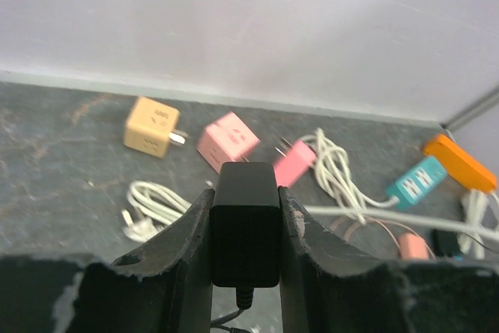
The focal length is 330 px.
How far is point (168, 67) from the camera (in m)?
0.509
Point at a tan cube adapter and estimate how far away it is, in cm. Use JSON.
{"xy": [150, 127], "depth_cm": 42.0}
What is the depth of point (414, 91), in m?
0.691
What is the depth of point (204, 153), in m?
0.482
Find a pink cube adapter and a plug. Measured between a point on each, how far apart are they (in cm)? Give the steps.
Pink cube adapter: at (228, 140), depth ≈ 45.2 cm
Plug: at (246, 229), depth ≈ 11.4 cm
Offset in the image plane ≈ 5.4 cm
Depth offset = 45.2 - 11.4 = 33.8 cm
Straight-line distance = sqrt(offset in the image plane^2 + depth offset^2) = sqrt(5.4^2 + 33.8^2) = 34.2 cm
